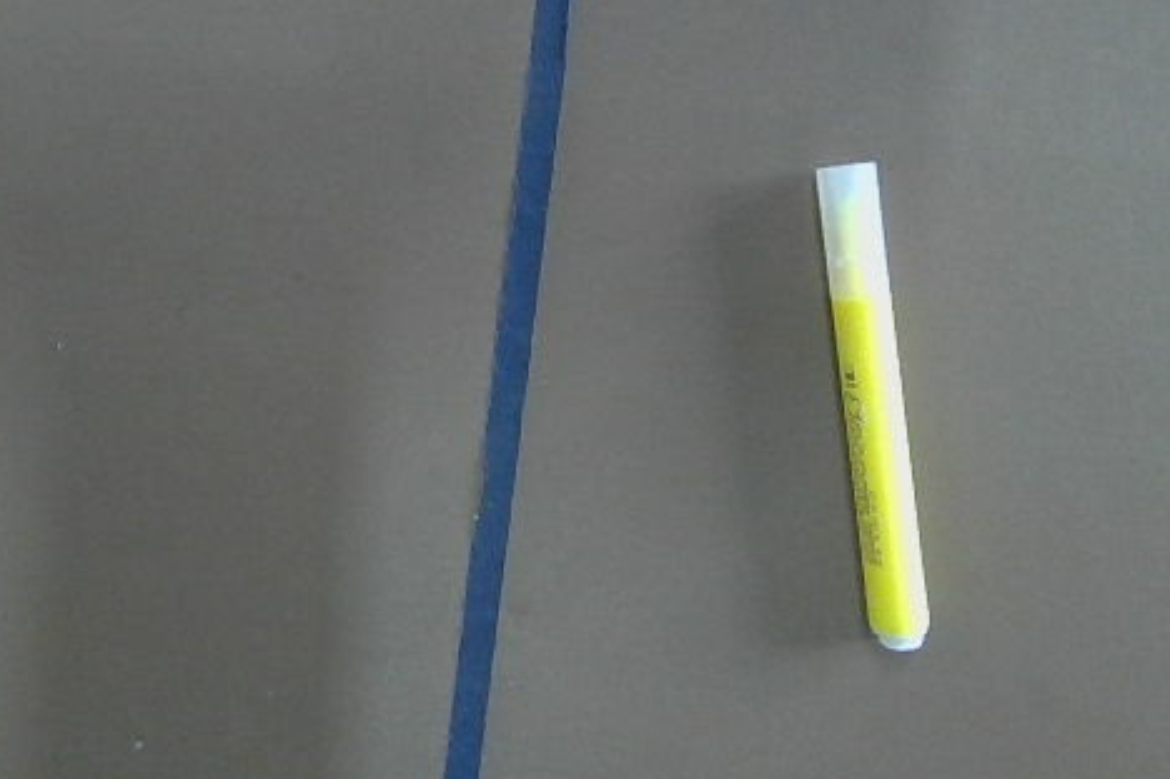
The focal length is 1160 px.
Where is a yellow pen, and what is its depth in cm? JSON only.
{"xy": [870, 424], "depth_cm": 31.4}
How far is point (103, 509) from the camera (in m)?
0.327
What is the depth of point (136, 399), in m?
0.325
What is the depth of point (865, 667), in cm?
32.6
